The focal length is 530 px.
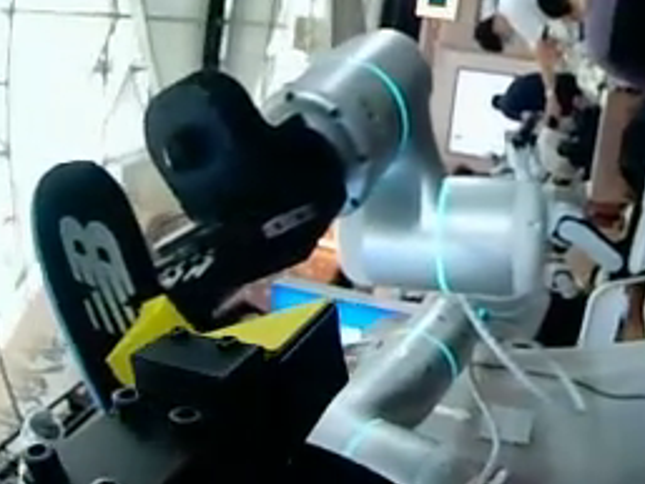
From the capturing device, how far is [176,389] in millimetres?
83

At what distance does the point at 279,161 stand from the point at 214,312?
0.091 meters

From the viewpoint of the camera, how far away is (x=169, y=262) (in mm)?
256

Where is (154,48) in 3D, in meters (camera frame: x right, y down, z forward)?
(-1.856, -1.795, 5.061)

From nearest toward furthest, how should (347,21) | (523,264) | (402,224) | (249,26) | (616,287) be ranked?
(523,264) → (402,224) → (616,287) → (249,26) → (347,21)

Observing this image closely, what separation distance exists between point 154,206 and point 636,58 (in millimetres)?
5061

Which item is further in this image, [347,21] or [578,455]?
[347,21]

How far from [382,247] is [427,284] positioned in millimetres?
47

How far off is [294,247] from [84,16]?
4786 millimetres

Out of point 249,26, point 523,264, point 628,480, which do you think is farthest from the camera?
point 249,26

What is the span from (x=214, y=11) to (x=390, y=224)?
5.909m

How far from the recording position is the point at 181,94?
261 millimetres

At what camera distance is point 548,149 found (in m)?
2.944

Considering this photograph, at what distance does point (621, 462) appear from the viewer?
2.735 ft

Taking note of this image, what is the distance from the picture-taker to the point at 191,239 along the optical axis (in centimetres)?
27.2

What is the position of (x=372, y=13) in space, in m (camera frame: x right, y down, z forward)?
(0.574, -3.077, 6.749)

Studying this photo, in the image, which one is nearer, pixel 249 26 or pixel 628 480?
pixel 628 480

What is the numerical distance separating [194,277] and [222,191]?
2.18 inches

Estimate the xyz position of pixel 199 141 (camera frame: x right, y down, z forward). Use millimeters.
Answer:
(-65, -47, 267)

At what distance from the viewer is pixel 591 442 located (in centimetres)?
87.2

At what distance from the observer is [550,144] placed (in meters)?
2.907

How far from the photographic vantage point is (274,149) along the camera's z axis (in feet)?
0.941

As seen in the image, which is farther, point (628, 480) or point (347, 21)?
point (347, 21)
